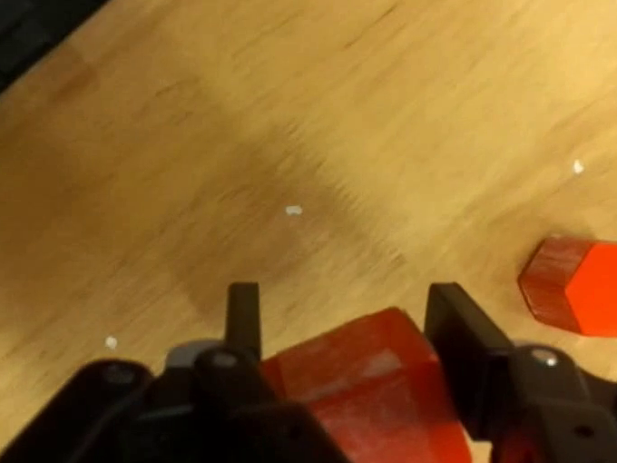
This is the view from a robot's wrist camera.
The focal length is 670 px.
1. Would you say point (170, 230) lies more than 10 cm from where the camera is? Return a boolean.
True
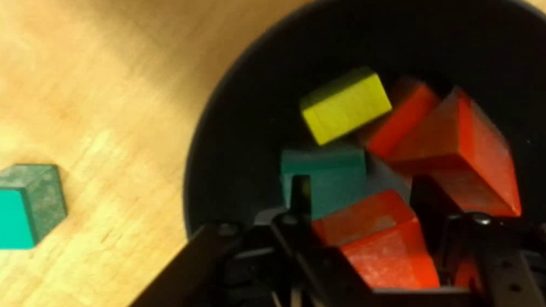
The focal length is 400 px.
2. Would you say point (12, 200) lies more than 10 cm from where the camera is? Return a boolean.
True
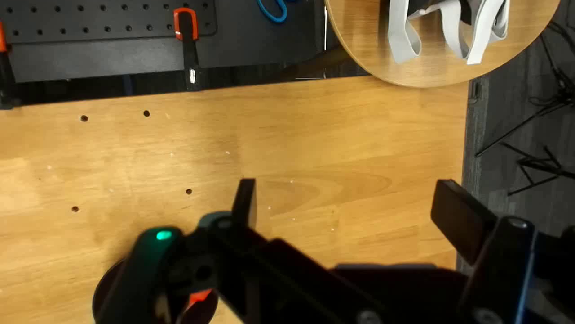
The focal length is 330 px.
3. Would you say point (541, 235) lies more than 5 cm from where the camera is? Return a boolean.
True
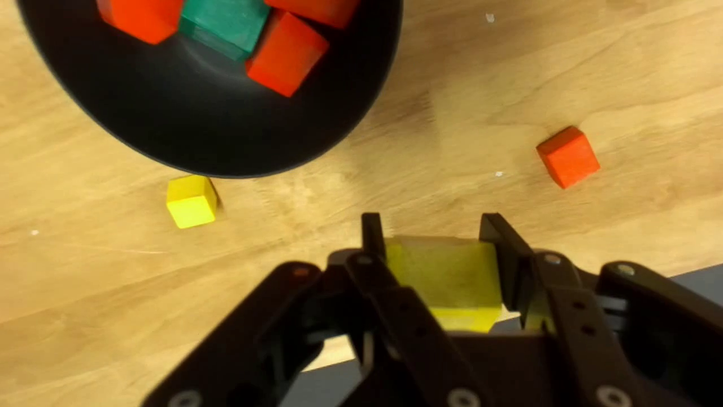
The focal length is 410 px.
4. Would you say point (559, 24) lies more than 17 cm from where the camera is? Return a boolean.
True
